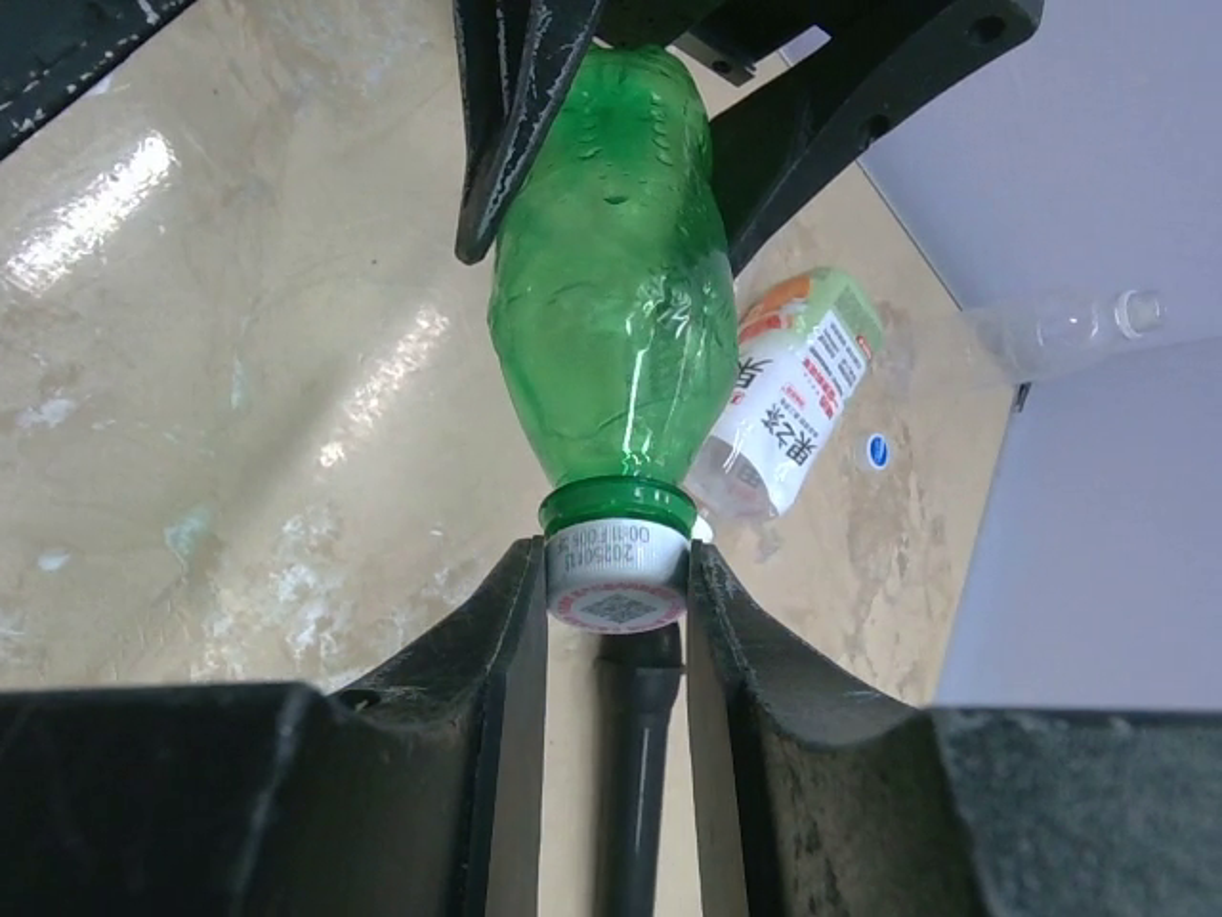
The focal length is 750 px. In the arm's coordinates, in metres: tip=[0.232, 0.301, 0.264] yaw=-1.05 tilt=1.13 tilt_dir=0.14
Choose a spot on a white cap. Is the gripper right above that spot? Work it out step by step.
White cap: pixel (617, 572)
Spot straight below the gripper: (619, 560)
Gap right in the picture ≈ -0.007 m
Gap up in the picture ≈ -0.002 m
Picture right, in the arm's axes = (cos(yaw), sin(yaw)) = (cos(-1.05), sin(-1.05)) = (0.498, -0.867)
Picture up, in the arm's axes = (-sin(yaw), cos(yaw)) = (0.867, 0.498)
Move = gap right × picture right + gap up × picture up = -0.007 × (0.498, -0.867) + (-0.002) × (0.867, 0.498) = (-0.005, 0.005) m
Goal = tip + move = (0.232, 0.301) + (-0.005, 0.005) = (0.227, 0.306) m
Length of the move = √((-0.005)² + 0.005²) = 0.007 m
Lined up (within 0.02 m)? 0.007 < 0.02, so yes
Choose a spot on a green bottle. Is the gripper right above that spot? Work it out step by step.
Green bottle: pixel (613, 287)
Spot straight below the gripper: (619, 560)
Gap right in the picture ≈ 0.001 m
Gap up in the picture ≈ 0.057 m
Picture right, in the arm's axes = (cos(yaw), sin(yaw)) = (cos(-1.05), sin(-1.05)) = (0.498, -0.867)
Picture up, in the arm's axes = (-sin(yaw), cos(yaw)) = (0.867, 0.498)
Move = gap right × picture right + gap up × picture up = 0.001 × (0.498, -0.867) + 0.057 × (0.867, 0.498) = (0.050, 0.028) m
Goal = tip + move = (0.232, 0.301) + (0.050, 0.028) = (0.282, 0.329) m
Length of the move = √(0.050² + 0.028²) = 0.057 m
Lined up (within 0.02 m)? 0.057 ≥ 0.02, so no
